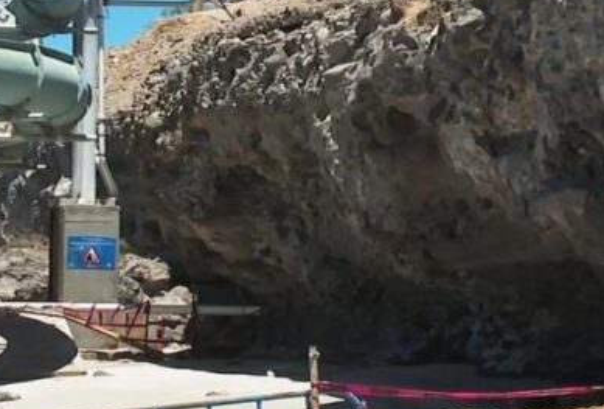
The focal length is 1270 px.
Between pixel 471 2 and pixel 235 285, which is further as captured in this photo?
pixel 235 285

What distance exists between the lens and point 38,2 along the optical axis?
23338 millimetres

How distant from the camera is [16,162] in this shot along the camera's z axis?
26107 millimetres

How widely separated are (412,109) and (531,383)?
4.42 m

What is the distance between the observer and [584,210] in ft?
41.4

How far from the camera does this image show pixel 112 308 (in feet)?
84.3

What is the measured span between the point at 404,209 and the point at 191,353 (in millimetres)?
8850

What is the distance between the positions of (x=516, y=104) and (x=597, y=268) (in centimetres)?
253

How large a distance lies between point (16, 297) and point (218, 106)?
18.2 m

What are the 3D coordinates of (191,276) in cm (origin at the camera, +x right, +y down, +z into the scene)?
(-219, 143, 2570)

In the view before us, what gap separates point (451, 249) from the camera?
674 inches

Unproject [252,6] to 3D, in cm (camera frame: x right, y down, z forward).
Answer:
(-89, -357, 2309)

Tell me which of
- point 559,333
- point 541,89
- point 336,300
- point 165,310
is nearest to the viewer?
point 541,89

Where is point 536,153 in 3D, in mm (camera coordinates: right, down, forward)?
(2459, -537, 13184)

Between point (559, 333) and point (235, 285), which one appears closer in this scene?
point (559, 333)

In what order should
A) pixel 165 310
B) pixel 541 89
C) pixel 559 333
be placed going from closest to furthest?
pixel 541 89 < pixel 559 333 < pixel 165 310

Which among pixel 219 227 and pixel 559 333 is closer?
pixel 559 333

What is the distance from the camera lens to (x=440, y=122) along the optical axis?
48.1 feet

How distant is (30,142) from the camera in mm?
24775

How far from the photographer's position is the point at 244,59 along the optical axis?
20194 mm

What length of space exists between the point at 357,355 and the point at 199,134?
15.3 feet

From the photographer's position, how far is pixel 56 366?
22199 millimetres

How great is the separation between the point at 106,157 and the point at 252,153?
6.35m
